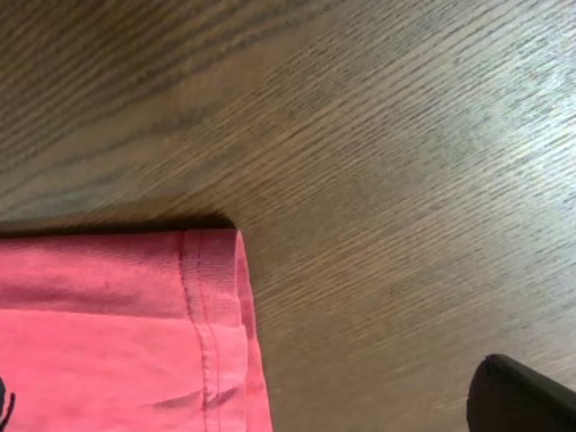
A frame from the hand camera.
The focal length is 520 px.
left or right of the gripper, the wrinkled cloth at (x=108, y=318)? Left, that's it.
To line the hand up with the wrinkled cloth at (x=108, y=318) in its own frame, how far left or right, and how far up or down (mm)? It's 49 mm left and 58 mm down in the gripper's frame.
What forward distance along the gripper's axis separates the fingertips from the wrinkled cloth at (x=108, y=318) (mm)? Roughly 91 mm ahead of the tips.
